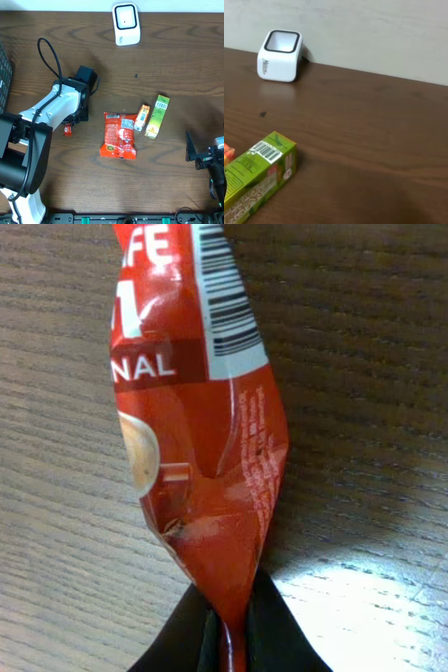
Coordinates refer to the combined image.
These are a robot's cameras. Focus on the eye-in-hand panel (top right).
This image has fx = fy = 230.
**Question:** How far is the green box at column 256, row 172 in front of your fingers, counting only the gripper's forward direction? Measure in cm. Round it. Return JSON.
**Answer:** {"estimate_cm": 10}

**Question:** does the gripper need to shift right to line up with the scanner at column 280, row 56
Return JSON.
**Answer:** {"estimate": false}

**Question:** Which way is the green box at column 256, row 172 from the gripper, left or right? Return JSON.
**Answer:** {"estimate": "left"}

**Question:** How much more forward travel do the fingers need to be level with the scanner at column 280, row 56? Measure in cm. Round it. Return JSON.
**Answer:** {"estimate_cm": 40}

